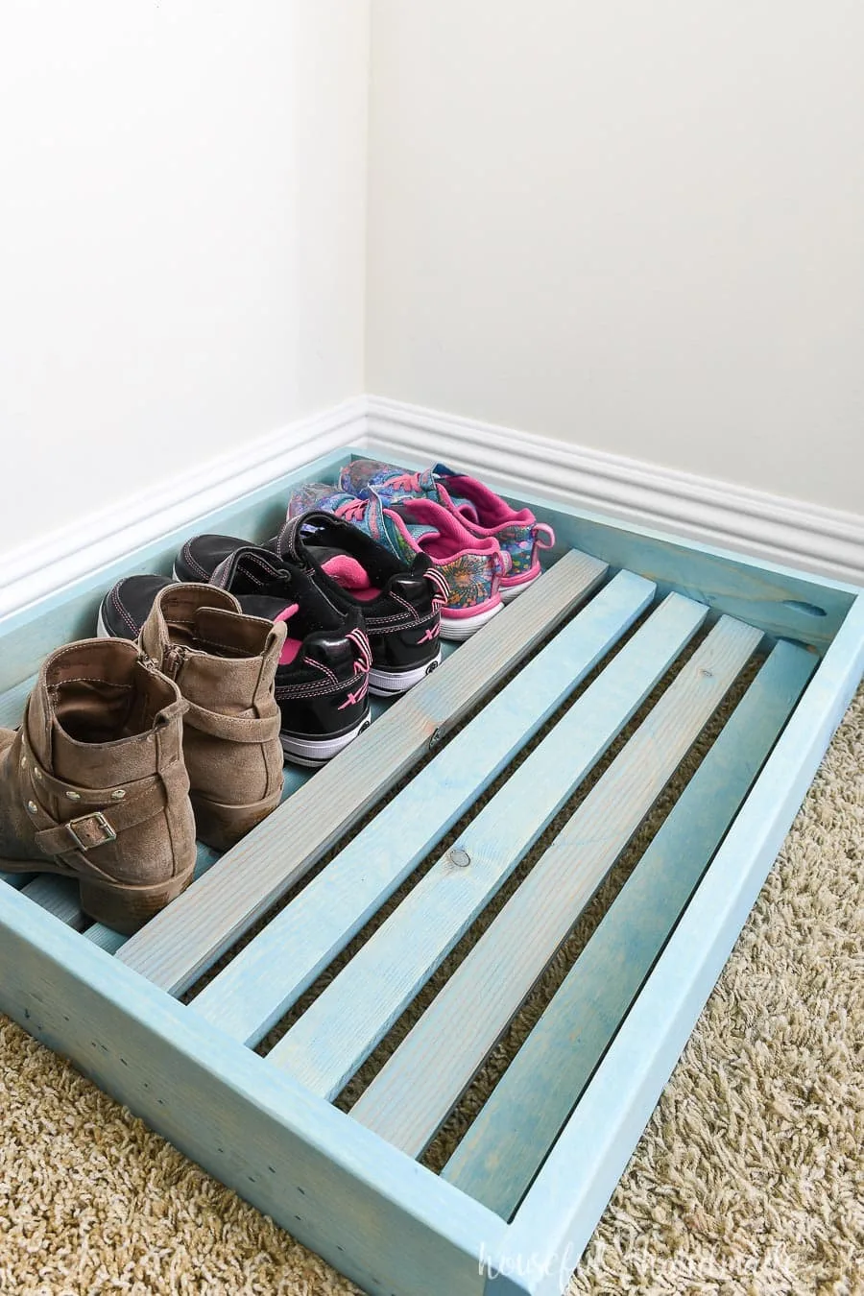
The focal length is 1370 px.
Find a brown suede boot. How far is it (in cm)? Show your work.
Pixel: (223, 704)
Edges: (200, 585), (244, 833)
Apparent span = √((244 - 200)² + (833 - 585)²) = 252 px
Real span ≈ 15.4 cm
Distance from the camera = focal length × real span / apparent span = 1370 × 15.4 / 252 = 83.7 cm
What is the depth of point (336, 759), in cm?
92.2
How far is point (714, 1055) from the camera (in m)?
0.815
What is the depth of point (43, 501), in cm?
100.4
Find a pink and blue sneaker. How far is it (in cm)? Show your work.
Pixel: (464, 508)
Edges: (355, 459), (549, 547)
Apparent span = √((549 - 355)² + (547 - 459)²) = 213 px
Real span ≈ 17.5 cm
Distance from the camera = focal length × real span / apparent span = 1370 × 17.5 / 213 = 112.6 cm
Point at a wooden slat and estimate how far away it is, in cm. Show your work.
Pixel: (622, 950)
Edges: (474, 1195), (801, 651)
Apparent span = √((801 - 474)² + (1195 - 651)²) = 635 px
Real span ≈ 38.3 cm
Distance from the camera = focal length × real span / apparent span = 1370 × 38.3 / 635 = 82.6 cm
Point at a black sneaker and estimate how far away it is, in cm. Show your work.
Pixel: (304, 655)
Edges: (126, 577), (367, 704)
Apparent span = √((367 - 126)² + (704 - 577)²) = 272 px
Real span ≈ 18.3 cm
Distance from the camera = focal length × real span / apparent span = 1370 × 18.3 / 272 = 92.2 cm
